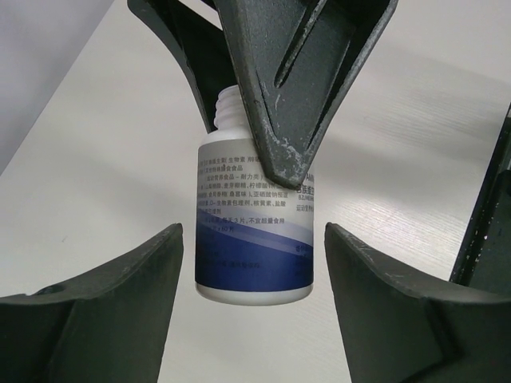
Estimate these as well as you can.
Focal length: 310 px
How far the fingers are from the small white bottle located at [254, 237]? 36 mm
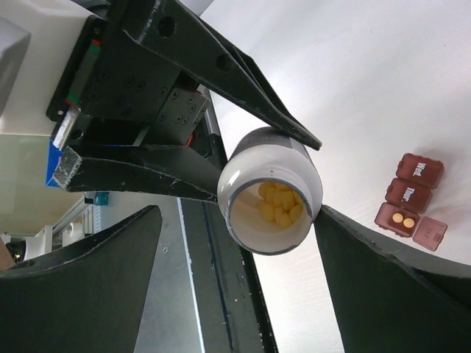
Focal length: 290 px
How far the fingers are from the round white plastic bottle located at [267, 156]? 36 mm
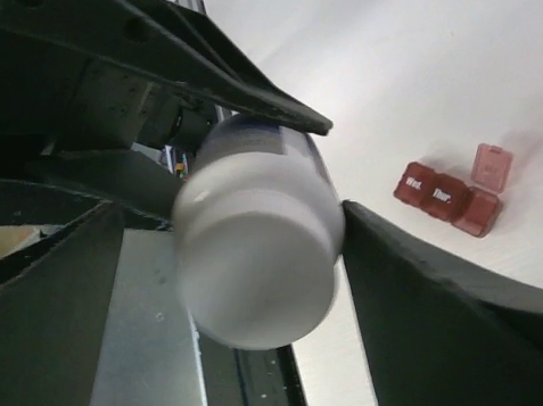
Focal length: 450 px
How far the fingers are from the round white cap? 45 mm
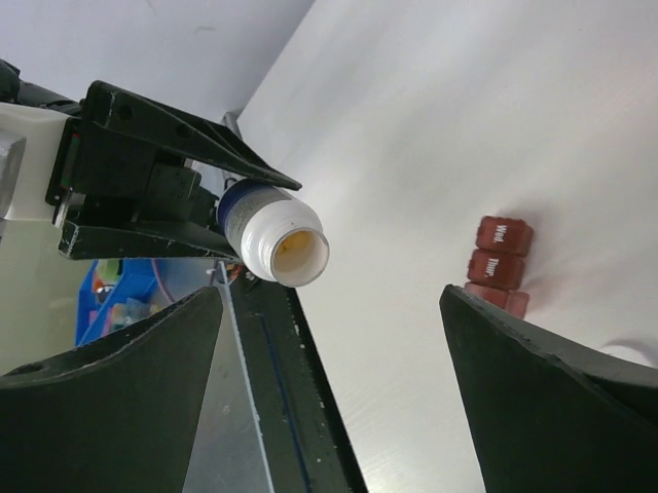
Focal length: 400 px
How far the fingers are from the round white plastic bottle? 78 mm
